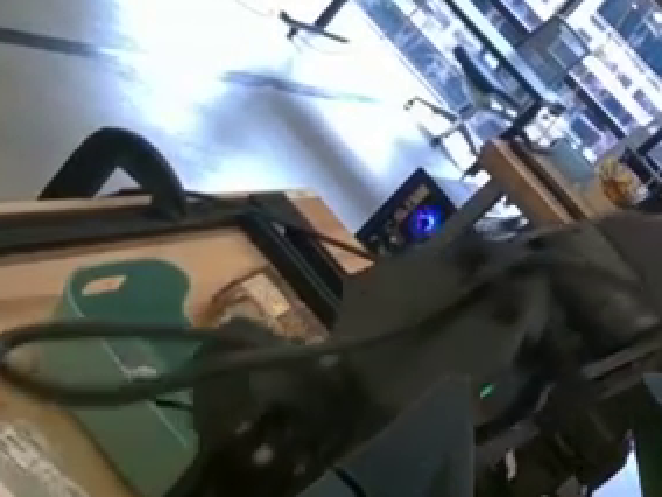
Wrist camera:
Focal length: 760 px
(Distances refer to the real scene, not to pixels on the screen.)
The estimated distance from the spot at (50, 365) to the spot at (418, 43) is four hundred fifteen centimetres.
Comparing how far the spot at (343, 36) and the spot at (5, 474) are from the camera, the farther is the spot at (343, 36).
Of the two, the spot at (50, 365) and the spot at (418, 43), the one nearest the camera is the spot at (50, 365).
